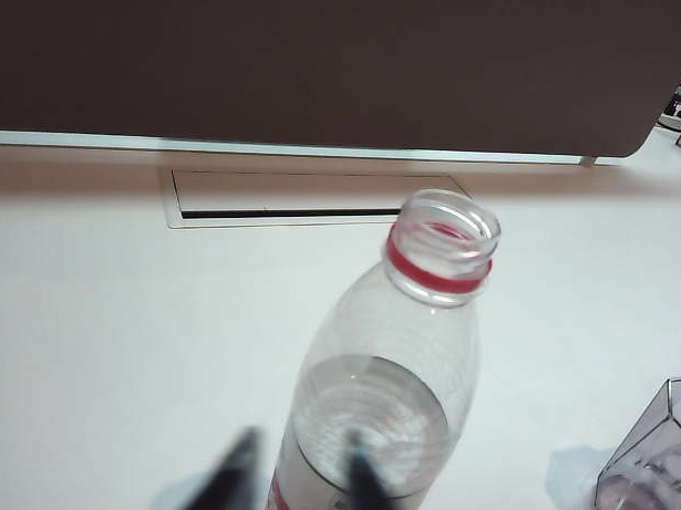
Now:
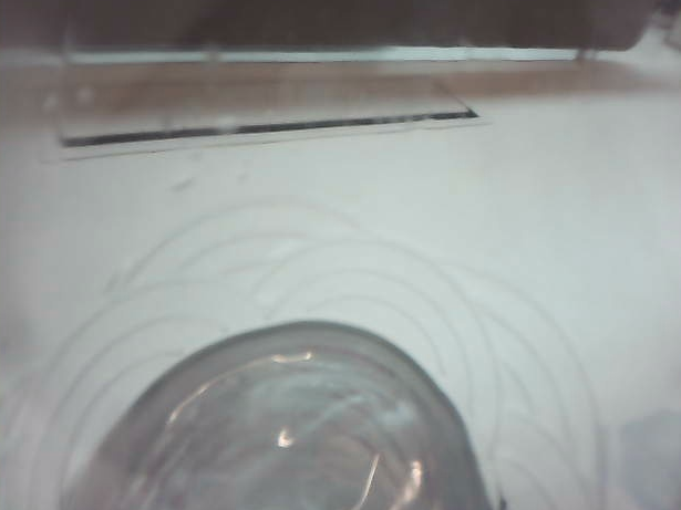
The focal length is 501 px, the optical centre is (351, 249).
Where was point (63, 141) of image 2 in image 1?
[184, 214]
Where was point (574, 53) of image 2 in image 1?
[578, 158]
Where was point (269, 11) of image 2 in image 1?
[332, 123]
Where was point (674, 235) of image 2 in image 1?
[631, 321]
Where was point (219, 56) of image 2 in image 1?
[291, 152]
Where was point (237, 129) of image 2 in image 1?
[303, 213]
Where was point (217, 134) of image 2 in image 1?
[288, 215]
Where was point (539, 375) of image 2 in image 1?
[503, 412]
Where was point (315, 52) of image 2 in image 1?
[363, 151]
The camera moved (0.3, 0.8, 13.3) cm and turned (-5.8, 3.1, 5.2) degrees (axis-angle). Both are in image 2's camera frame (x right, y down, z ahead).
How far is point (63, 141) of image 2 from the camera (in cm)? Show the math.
Same point in image 1: (184, 214)
Lens distortion: small
Corrected for the turn = (184, 214) rotated by (5.8, -3.1, -5.2) degrees = (146, 178)
Shift in x = 146 − 63 = 83 px
Pixels from centre = 146 − 351 = -205 px
Depth = (focal length × move right − pixels from centre × move ahead) ÷ shift = (501 × 0.3 − (-205) × 13.3) ÷ 83 = (150.3 − (-2726.5)) ÷ 83 = 2876.8 ÷ 83 = 34.7 cm
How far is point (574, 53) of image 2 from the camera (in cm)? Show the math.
Same point in image 1: (578, 158)
Lens distortion: small
Corrected for the turn = (578, 158) rotated by (5.8, -3.1, -5.2) degrees = (540, 88)
Shift in y = 88 − 53 = 35 px
Pixels from centre = 88 − 249 = -161 px
Depth = (focal length × move down − pixels from centre × move ahead) ÷ shift = (501 × 0.8 − (-161) × 13.3) ÷ 35 = (400.8 − (-2141.3)) ÷ 35 = 2542.1 ÷ 35 = 72.6 cm
